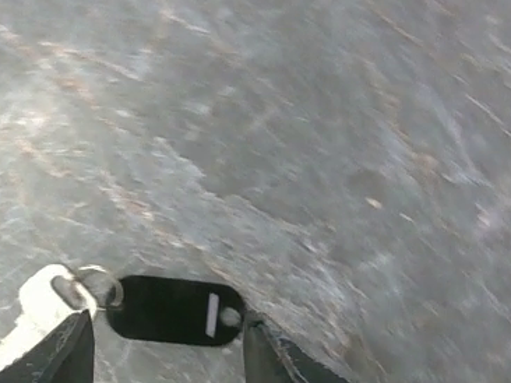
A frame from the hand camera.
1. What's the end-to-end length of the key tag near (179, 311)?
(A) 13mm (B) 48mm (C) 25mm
B
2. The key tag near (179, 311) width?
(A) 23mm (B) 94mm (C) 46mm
A
